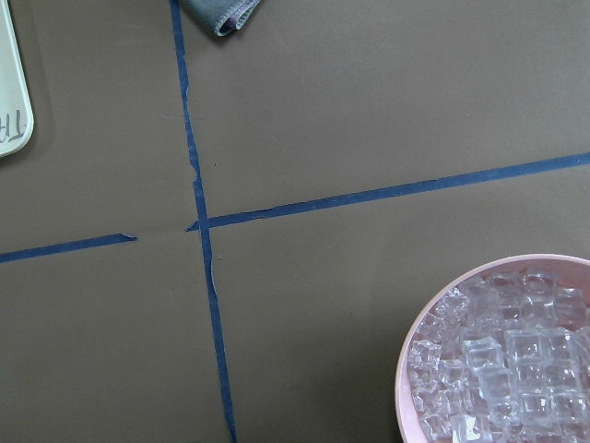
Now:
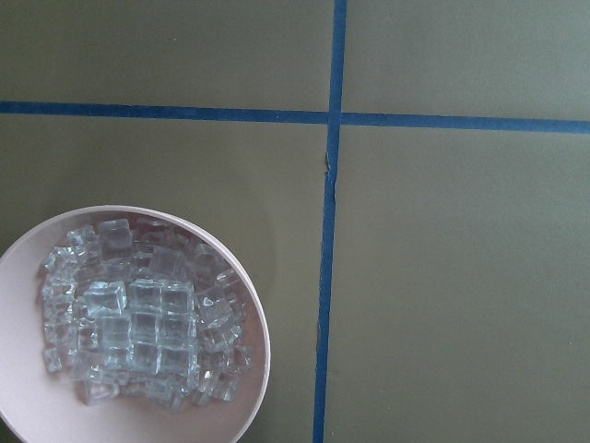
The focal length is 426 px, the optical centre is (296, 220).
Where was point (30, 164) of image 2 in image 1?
[353, 248]
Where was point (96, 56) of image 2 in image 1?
[399, 145]
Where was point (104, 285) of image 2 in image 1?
[474, 343]
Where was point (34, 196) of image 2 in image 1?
[359, 276]
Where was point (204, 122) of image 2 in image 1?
[507, 179]
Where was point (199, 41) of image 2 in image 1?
[490, 112]
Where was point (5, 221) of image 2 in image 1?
[335, 304]
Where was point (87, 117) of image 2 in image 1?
[398, 197]
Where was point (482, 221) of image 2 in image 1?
out of view
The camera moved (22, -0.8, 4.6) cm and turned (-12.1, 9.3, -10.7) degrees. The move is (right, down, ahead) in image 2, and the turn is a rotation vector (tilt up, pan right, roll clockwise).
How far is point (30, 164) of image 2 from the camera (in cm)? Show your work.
Match in image 1: (353, 248)
Lens distortion: small
With the camera's turn undone = (353, 248) rotated by (12.1, -9.3, 10.7) degrees = (286, 162)
Parallax in x = 286 - 30 = 256 px
Pixels from centre = 286 - 296 = -10 px
Depth = (focal length * move right - pixels from centre * move ahead) / parallax = (426 * 22 - (-10) * 4.6) / 256 = (9372 - (-46)) / 256 = 9418 / 256 = 36.8 cm
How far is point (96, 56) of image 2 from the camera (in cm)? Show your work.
Match in image 1: (399, 145)
Lens distortion: small
With the camera's turn undone = (399, 145) rotated by (12.1, -9.3, 10.7) degrees = (353, 66)
Parallax in x = 353 - 96 = 257 px
Pixels from centre = 353 - 296 = 57 px
Depth = (focal length * move right - pixels from centre * move ahead) / parallax = (426 * 22 - 57 * 4.6) / 257 = (9372 - 262.2) / 257 = 9109.8 / 257 = 35.4 cm
